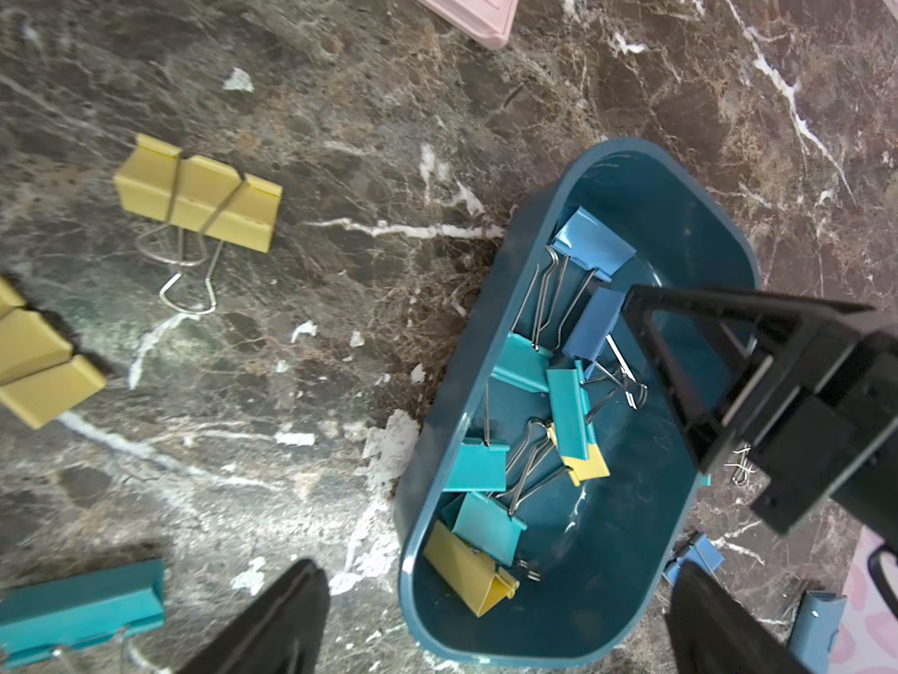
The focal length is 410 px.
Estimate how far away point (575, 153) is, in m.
0.247
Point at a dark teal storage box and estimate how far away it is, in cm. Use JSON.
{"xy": [603, 529], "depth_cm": 26.7}
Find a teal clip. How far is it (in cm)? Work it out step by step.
Location: (78, 611)
Edge pixels: (67, 578), (84, 648)
Apparent span = sqrt((84 - 67)^2 + (648 - 578)^2) = 72 px
Physical span: about 2.8 cm
Distance from the camera = focal length * physical span / apparent span = 410 * 2.8 / 72 = 15.9 cm
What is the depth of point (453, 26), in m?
0.204
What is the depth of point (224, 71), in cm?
16.8
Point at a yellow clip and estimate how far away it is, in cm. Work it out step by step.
Location: (147, 176)
Edge pixels: (136, 213), (158, 140)
Apparent span = sqrt((158 - 136)^2 + (213 - 140)^2) = 76 px
Physical span: about 2.8 cm
Distance from the camera = focal length * physical span / apparent span = 410 * 2.8 / 76 = 15.1 cm
